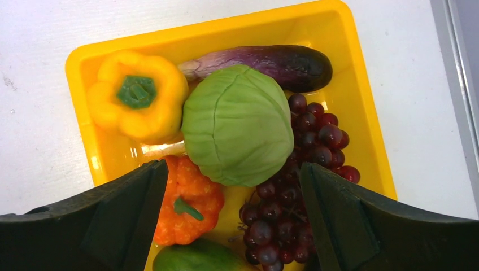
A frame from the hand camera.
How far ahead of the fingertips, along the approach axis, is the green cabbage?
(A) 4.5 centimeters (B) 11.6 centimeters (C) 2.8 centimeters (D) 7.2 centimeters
C
